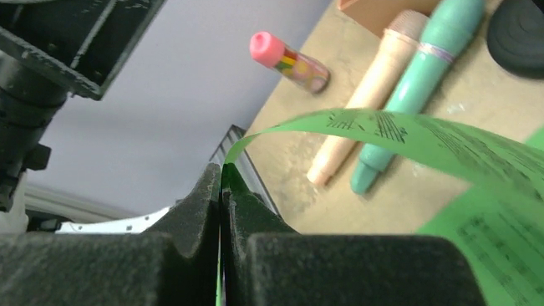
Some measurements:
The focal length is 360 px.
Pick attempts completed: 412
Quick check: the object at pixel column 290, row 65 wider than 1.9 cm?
Yep
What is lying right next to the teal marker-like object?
A peach-coloured object of a similar shape is lying next to it.
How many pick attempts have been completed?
412 pick attempts
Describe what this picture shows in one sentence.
A black gripper holds the edge of a thin green sheet over a tan surface where two thick marker-like objects, one peach and one teal, lie near a small container with a pink top.
